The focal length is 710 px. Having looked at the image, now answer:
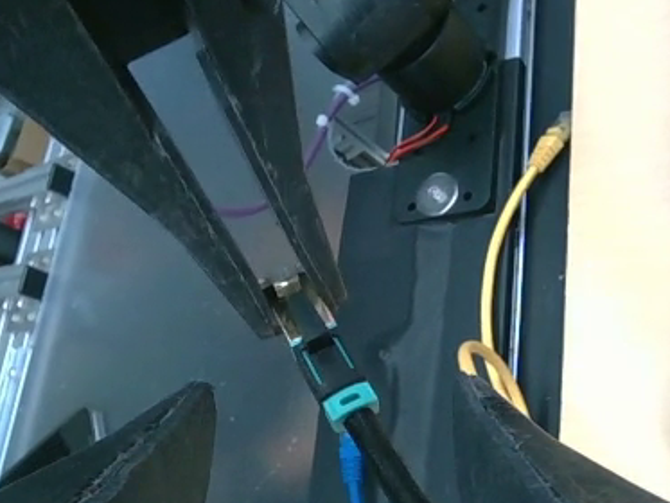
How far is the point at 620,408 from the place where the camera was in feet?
1.105

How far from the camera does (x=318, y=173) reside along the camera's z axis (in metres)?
0.531

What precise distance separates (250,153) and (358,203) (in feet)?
1.133

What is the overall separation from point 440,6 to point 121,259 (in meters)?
0.397

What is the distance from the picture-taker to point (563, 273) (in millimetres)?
390

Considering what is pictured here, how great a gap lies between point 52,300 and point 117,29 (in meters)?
0.631

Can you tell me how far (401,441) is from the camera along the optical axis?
0.405 meters

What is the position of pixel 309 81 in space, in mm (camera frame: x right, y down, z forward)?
(-20, -135, 580)

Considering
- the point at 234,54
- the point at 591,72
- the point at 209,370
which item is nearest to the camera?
the point at 234,54

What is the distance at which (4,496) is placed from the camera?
0.280 ft

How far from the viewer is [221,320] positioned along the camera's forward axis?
540 mm

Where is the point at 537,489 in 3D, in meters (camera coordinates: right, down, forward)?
(0.025, 0.029, 0.083)

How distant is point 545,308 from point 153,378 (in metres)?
0.324

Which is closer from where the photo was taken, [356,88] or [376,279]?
[376,279]

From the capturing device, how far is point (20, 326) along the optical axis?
723mm

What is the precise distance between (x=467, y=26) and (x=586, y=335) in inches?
7.82

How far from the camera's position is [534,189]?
42.6cm

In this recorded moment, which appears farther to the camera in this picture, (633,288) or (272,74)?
(633,288)

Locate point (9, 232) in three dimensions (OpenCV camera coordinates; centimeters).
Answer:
(-36.9, -2.1, 81.7)

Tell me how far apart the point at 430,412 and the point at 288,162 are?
280 mm

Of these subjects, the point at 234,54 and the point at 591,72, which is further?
the point at 591,72

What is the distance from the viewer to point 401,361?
42.4cm

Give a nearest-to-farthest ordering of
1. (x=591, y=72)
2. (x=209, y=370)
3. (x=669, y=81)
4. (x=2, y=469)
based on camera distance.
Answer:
(x=669, y=81), (x=591, y=72), (x=209, y=370), (x=2, y=469)
